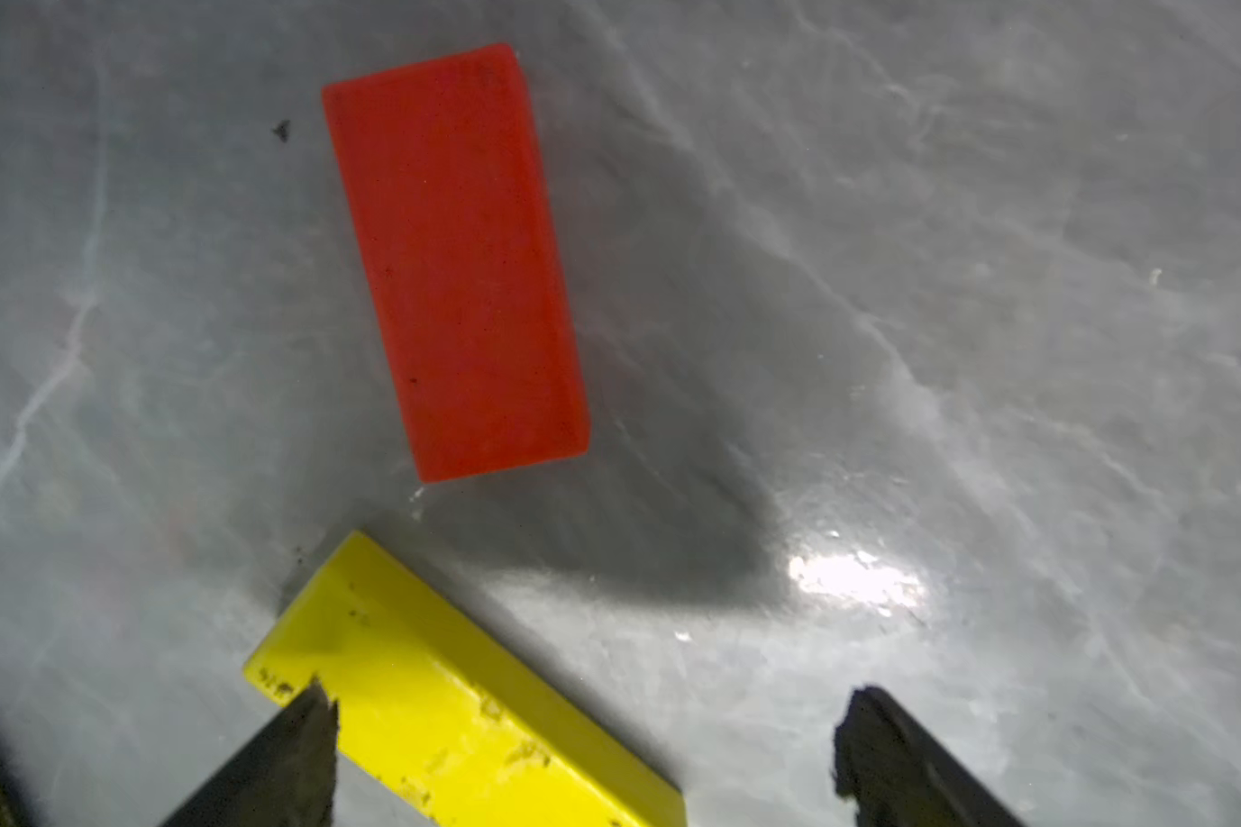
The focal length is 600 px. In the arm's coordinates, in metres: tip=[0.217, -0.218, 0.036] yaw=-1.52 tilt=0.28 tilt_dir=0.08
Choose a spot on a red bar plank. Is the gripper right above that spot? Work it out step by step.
Red bar plank: at (428, 126)
Going straight down, the gripper lands at: (603, 617)
Gap right in the image ≈ -0.025 m
Gap up in the image ≈ 0.084 m
Image right, in the arm's axes = (cos(yaw), sin(yaw)) = (cos(-1.52), sin(-1.52)) = (0.051, -0.999)
Image up, in the arm's axes = (-sin(yaw), cos(yaw)) = (0.999, 0.051)
Move = gap right * image right + gap up * image up = -0.025 * (0.051, -0.999) + 0.084 * (0.999, 0.051) = (0.083, 0.029) m
Target = tip + move = (0.217, -0.218) + (0.083, 0.029) = (0.300, -0.189) m
Length of the move = sqrt(0.083^2 + 0.029^2) = 0.088 m
Lined up (within 0.02 m)? 0.088 >= 0.02, so no
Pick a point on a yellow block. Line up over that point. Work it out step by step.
Yellow block: at (459, 726)
Going straight down, the gripper lands at: (603, 617)
Gap right in the image ≈ -0.027 m
Gap up in the image ≈ -0.012 m
Image right, in the arm's axes = (cos(yaw), sin(yaw)) = (cos(-1.52), sin(-1.52)) = (0.051, -0.999)
Image up, in the arm's axes = (-sin(yaw), cos(yaw)) = (0.999, 0.051)
Move = gap right * image right + gap up * image up = -0.027 * (0.051, -0.999) + (-0.012) * (0.999, 0.051) = (-0.013, 0.026) m
Target = tip + move = (0.217, -0.218) + (-0.013, 0.026) = (0.204, -0.192) m
Length of the move = sqrt((-0.013)^2 + 0.026^2) = 0.029 m
Lined up before moving (within 0.02 m)? 0.029 >= 0.02, so no
